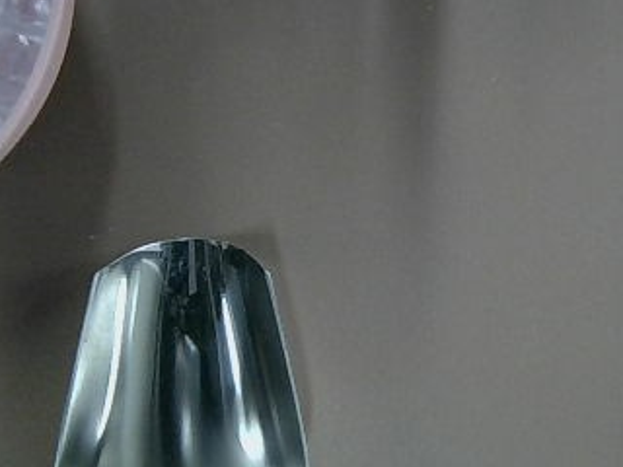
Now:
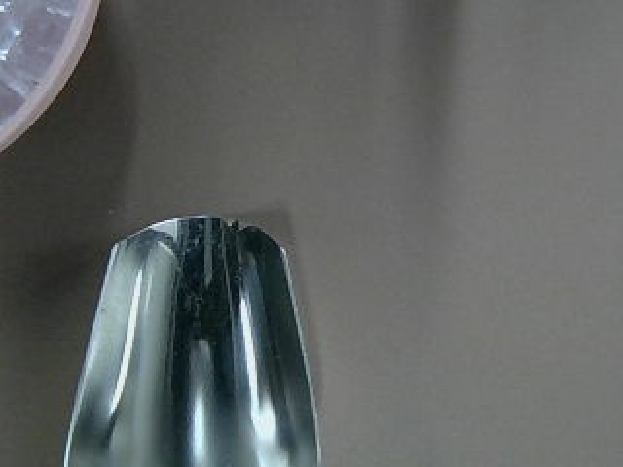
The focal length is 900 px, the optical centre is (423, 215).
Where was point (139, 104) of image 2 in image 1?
[118, 125]
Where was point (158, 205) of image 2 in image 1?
[140, 229]
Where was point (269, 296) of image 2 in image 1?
[254, 318]
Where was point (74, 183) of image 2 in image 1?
[55, 208]
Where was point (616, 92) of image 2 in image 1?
[605, 100]
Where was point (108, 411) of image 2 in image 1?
[94, 441]
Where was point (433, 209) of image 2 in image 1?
[421, 224]
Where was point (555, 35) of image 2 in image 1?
[542, 44]
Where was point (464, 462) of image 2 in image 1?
out of view
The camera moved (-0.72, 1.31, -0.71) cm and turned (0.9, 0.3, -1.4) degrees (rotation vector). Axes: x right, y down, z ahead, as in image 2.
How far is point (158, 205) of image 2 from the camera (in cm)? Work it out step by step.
In image 1: (140, 229)
Lens distortion: small
Corrected for the turn = (140, 229) rotated by (-0.9, -0.3, 1.4) degrees = (134, 236)
Parallax in y = 236 − 205 = 31 px
Pixels from centre = 236 − 215 = 21 px
Depth = (focal length × move down − pixels from centre × move ahead) / parallax = (900 × 1.31 − 21 × (-0.71)) / 31 = (1179 − (-14.91)) / 31 = 1193.91 / 31 = 38.5 cm
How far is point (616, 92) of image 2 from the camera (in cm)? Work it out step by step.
In image 1: (605, 100)
Lens distortion: small
Corrected for the turn = (605, 100) rotated by (-0.9, -0.3, 1.4) degrees = (602, 119)
Parallax in y = 119 − 92 = 27 px
Pixels from centre = 119 − 215 = -96 px
Depth = (focal length × move down − pixels from centre × move ahead) / parallax = (900 × 1.31 − (-96) × (-0.71)) / 27 = (1179 − 68.16) / 27 = 1110.84 / 27 = 41.1 cm
